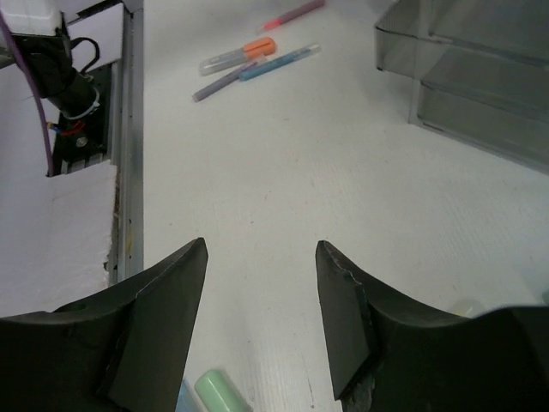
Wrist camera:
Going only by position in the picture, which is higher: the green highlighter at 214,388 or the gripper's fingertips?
the gripper's fingertips

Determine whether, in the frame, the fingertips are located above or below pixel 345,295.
above

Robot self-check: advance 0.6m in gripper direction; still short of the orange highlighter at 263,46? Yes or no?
no

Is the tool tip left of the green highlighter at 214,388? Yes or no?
no

